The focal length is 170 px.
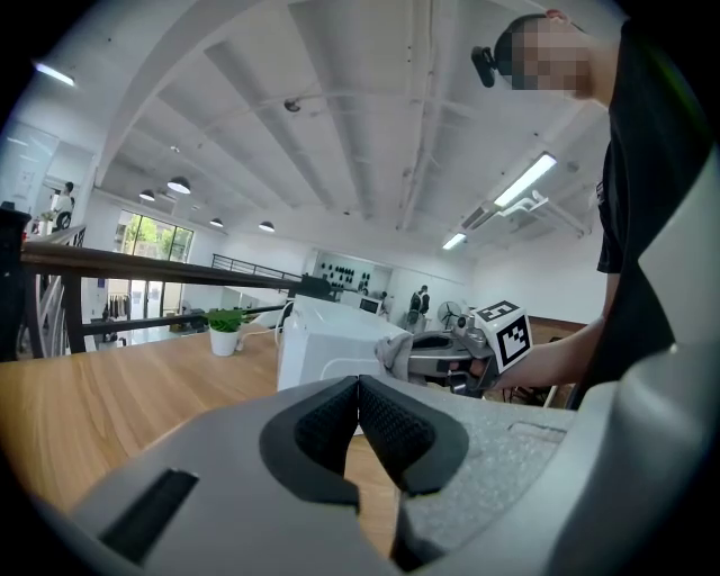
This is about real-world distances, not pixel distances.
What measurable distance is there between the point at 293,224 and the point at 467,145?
566.4 cm

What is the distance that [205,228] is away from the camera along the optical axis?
5.033m

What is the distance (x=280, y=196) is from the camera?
16.225 ft

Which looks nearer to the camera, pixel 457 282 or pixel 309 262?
pixel 457 282

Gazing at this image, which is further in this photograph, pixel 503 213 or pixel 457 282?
pixel 457 282

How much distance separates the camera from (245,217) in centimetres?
575.1

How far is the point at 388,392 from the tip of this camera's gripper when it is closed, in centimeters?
3.2

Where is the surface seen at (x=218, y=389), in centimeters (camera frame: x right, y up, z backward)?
(-36.9, -26.6, -33.4)

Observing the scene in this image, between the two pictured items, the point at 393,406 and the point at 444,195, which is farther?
the point at 444,195

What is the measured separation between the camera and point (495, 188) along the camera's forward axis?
90.09 inches

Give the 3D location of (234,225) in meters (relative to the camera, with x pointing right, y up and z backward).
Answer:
(-4.994, 2.565, -5.730)

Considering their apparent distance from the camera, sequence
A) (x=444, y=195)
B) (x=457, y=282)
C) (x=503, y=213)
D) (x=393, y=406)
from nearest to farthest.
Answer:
(x=393, y=406) < (x=503, y=213) < (x=444, y=195) < (x=457, y=282)

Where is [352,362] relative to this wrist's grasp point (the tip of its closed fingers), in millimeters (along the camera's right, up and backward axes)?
(-19, -83, -189)

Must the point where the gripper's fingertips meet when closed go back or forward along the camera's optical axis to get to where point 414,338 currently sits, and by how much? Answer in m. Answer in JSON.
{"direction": "forward", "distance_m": 0.141}

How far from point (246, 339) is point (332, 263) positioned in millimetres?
5220

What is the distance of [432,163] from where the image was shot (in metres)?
2.466

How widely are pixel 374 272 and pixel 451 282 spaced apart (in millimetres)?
2491

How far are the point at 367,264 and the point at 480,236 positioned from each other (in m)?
3.443

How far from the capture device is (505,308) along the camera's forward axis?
0.193 metres

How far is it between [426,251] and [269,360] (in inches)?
212.56

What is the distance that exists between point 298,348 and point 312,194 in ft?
18.709

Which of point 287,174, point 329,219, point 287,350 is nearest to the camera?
point 287,350

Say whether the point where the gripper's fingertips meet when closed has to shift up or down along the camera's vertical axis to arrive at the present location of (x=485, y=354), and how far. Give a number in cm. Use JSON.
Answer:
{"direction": "down", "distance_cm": 2.9}

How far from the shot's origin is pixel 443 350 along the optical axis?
21.5 cm

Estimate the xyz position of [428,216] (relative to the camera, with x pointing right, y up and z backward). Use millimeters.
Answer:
(1875, 1971, -4221)

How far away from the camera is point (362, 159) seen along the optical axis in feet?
9.764

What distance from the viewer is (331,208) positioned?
5.594 m
